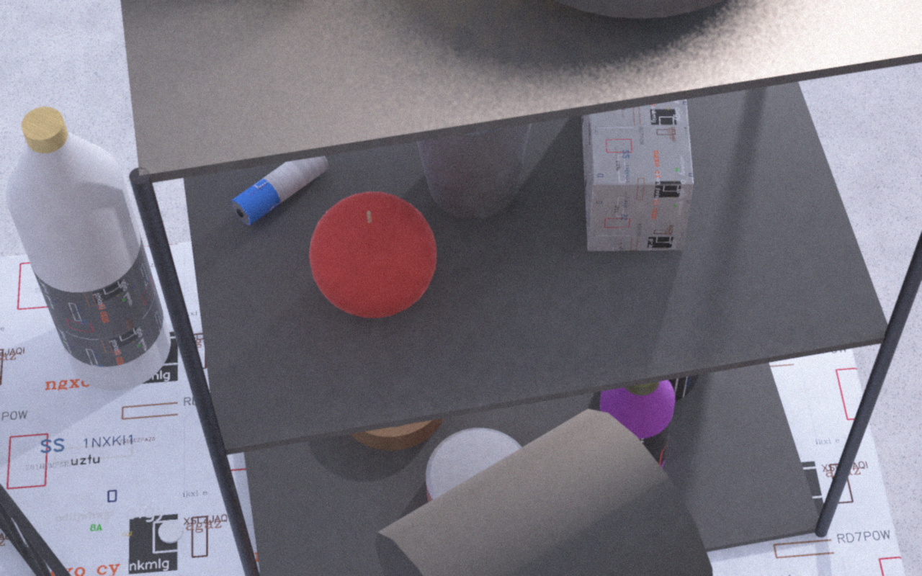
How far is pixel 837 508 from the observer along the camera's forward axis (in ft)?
4.728

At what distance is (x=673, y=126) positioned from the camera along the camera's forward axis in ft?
3.846

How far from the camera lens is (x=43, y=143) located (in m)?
1.268

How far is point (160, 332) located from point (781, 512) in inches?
20.96

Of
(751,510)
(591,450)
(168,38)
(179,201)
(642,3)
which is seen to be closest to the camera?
(591,450)

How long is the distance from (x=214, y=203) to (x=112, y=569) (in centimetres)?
35.3

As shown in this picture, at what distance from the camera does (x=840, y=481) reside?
134.3 cm

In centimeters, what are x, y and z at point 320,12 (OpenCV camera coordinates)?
(-7.4, -14.6, 94.2)

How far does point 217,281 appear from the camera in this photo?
3.954ft

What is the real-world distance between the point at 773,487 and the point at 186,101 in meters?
0.710

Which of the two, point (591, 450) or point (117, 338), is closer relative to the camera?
point (591, 450)

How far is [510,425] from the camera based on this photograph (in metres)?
1.478

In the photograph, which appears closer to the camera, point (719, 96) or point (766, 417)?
point (719, 96)

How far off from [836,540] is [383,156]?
0.491 meters

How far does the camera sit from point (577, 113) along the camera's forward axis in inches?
35.80

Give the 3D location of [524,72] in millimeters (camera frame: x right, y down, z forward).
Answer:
(32, -111, 918)

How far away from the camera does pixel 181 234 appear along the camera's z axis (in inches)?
97.34

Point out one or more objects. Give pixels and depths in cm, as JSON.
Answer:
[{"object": "box", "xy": [637, 178], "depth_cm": 115.0}, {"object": "bottle", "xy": [87, 255], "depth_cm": 134.1}]
